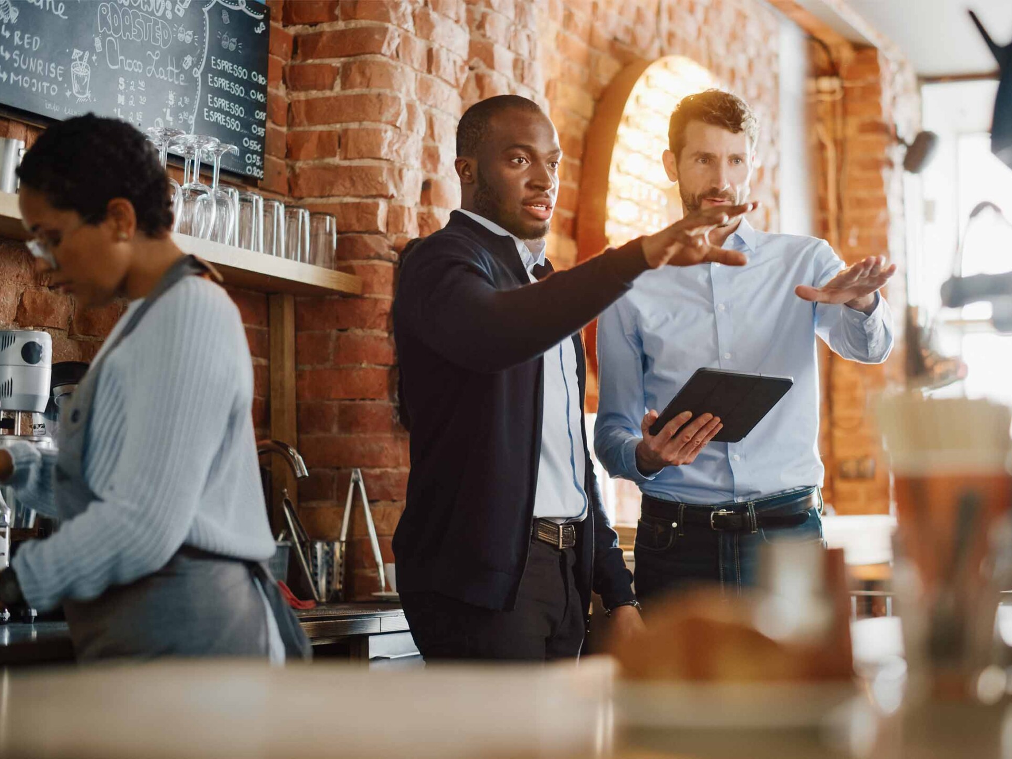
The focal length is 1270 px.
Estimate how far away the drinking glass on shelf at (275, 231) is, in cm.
286.5
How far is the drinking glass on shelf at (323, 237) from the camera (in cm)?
300.4
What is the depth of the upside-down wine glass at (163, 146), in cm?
258.4
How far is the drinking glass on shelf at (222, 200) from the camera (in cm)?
268.9
